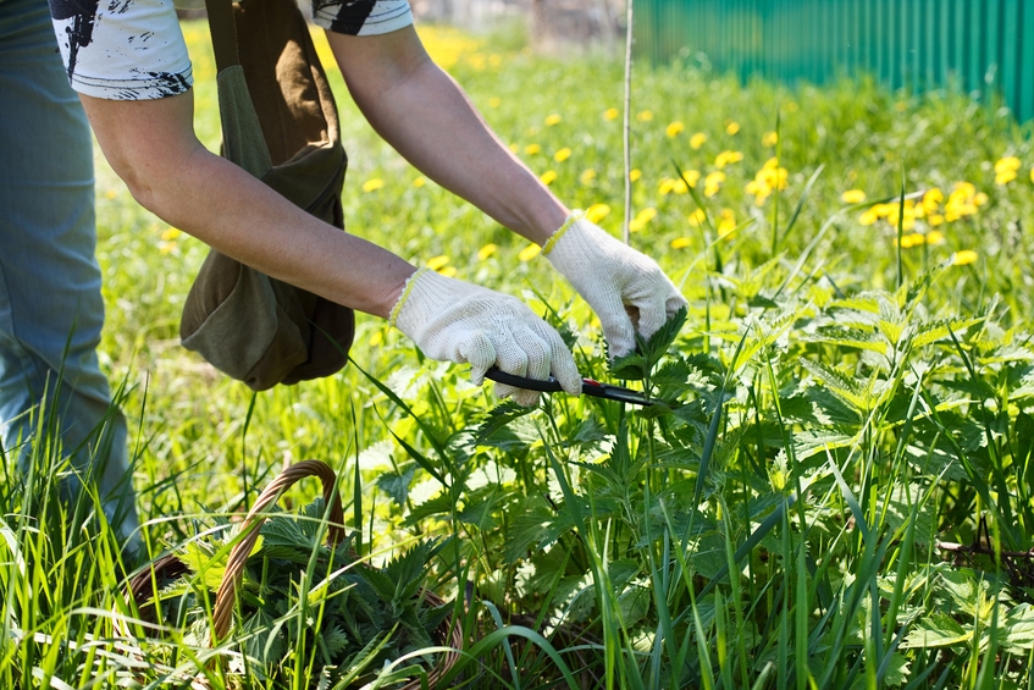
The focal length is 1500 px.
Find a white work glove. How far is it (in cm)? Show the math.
Pixel: (482, 332)
Endpoints: (402, 293), (580, 379)
Apparent size = √((580 - 402)² + (379 - 293)²) = 198 px
Real size ≈ 19.4 cm
Distance = focal length · real size / apparent size = 1500 · 19.4 / 198 = 147.0 cm
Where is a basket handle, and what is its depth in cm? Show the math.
Pixel: (254, 526)
Endpoints: (210, 641), (325, 463)
Apparent size = √((325 - 210)² + (641 - 463)²) = 212 px
Real size ≈ 18.6 cm
Distance = focal length · real size / apparent size = 1500 · 18.6 / 212 = 131.6 cm
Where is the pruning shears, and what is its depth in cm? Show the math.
Pixel: (585, 388)
Endpoints: (485, 374), (670, 403)
Apparent size = √((670 - 485)² + (403 - 374)²) = 187 px
Real size ≈ 18.8 cm
Distance = focal length · real size / apparent size = 1500 · 18.8 / 187 = 150.8 cm
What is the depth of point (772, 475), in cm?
146.1
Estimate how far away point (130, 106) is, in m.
1.397
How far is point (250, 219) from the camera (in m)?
1.434
